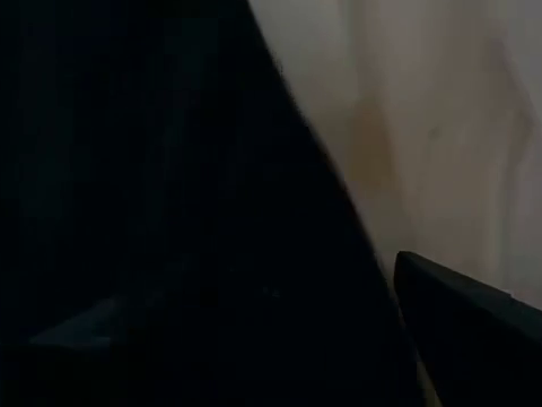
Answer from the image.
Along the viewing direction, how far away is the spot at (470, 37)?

13.5 centimeters

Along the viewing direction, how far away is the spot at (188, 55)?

15.3 centimeters

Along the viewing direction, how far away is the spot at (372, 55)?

14.5 centimeters

